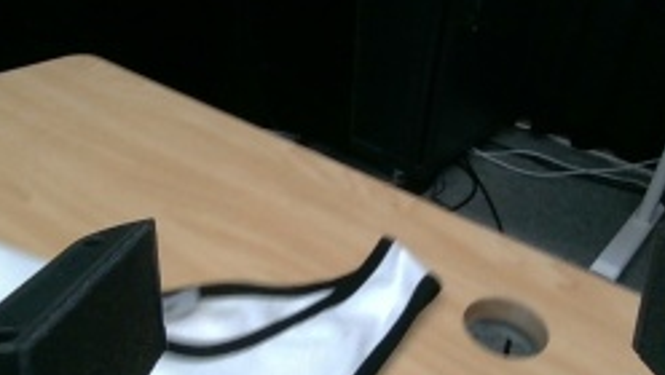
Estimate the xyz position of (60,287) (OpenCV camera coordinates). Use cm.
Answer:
(-3.4, 1.3, 7.2)

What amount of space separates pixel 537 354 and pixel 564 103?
1.89 meters

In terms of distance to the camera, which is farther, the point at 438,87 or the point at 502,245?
the point at 438,87

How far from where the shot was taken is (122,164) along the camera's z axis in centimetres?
46.7

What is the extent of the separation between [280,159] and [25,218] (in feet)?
0.64

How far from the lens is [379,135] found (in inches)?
66.10

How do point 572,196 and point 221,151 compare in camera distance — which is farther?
point 572,196

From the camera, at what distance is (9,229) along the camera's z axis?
387 millimetres

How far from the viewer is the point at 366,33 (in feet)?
5.00

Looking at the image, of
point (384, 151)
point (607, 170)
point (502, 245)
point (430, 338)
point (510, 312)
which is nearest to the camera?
point (430, 338)

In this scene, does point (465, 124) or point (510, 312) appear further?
point (465, 124)

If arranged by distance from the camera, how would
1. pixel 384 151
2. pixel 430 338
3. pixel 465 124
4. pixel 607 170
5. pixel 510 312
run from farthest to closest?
1. pixel 607 170
2. pixel 465 124
3. pixel 384 151
4. pixel 510 312
5. pixel 430 338

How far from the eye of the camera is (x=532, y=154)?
80.76 inches

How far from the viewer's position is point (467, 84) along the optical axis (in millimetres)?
1707

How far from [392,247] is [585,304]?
0.13 meters

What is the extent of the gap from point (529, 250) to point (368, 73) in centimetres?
123.2

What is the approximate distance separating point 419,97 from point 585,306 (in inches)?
48.55

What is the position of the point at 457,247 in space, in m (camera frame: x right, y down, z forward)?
(0.086, 0.042, 0.401)

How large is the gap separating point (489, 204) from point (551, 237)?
0.682ft

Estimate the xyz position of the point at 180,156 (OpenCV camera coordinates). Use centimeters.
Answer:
(-12.4, -2.5, 48.4)

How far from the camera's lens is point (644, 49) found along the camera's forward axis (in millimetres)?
1786

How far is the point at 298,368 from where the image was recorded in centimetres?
29.3

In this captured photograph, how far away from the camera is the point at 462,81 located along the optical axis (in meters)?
1.67
